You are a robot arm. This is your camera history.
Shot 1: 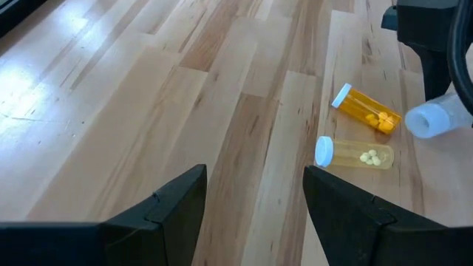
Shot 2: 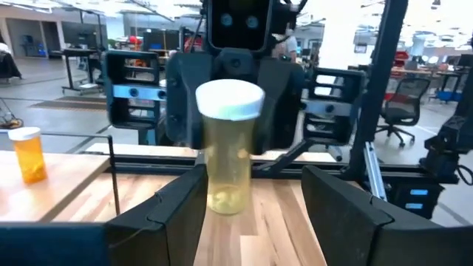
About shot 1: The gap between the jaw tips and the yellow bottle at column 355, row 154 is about 15.5 centimetres.
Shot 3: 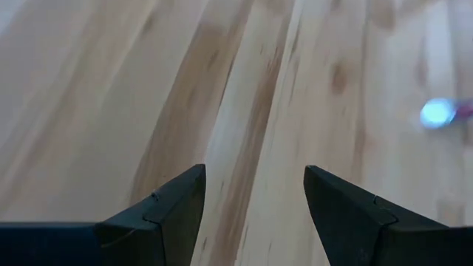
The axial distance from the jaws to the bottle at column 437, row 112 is 14.1 centimetres.
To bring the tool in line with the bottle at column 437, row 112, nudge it right.
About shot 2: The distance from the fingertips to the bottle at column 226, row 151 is 1.9 centimetres.
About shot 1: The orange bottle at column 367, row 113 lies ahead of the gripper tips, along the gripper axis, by 13.7 centimetres.
